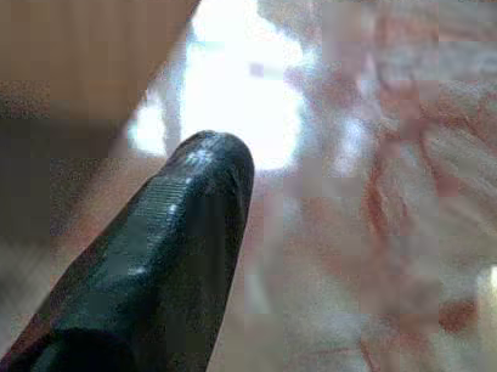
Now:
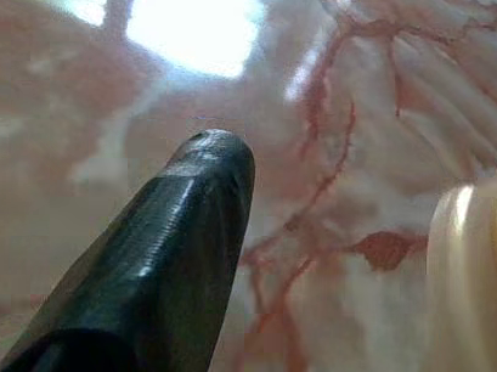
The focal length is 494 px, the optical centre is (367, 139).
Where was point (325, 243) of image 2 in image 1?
[408, 322]
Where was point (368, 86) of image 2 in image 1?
[412, 185]
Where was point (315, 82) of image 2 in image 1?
[371, 194]
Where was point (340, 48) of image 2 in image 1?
[383, 158]
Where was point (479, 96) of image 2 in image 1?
out of view
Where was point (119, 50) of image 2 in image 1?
hidden
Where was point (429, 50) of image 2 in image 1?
[454, 134]
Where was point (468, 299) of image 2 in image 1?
out of view
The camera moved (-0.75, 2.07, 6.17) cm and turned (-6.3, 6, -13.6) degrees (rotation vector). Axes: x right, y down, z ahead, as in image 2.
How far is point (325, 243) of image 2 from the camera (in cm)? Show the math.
Match in image 1: (408, 322)
Lens distortion: small
Without the rotation = (408, 322) rotated by (6.3, -6, 13.6) degrees = (320, 261)
Parallax in y = 261 − 243 = 18 px
Pixels from centre = 261 − 139 = 122 px
Depth = (focal length × move down − pixels from centre × move ahead) / parallax = (494 × 2.07 − 122 × 6.17) / 18 = (1022.58 − 752.74) / 18 = 269.84 / 18 = 15.0 cm
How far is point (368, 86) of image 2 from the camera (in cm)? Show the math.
Match in image 1: (412, 185)
Lens distortion: small
Without the rotation = (412, 185) rotated by (6.3, -6, 13.6) degrees = (355, 134)
Parallax in y = 134 − 86 = 48 px
Pixels from centre = 134 − 139 = -5 px
Depth = (focal length × move down − pixels from centre × move ahead) / parallax = (494 × 2.07 − (-5) × 6.17) / 48 = (1022.58 − (-30.85)) / 48 = 1053.43 / 48 = 21.9 cm
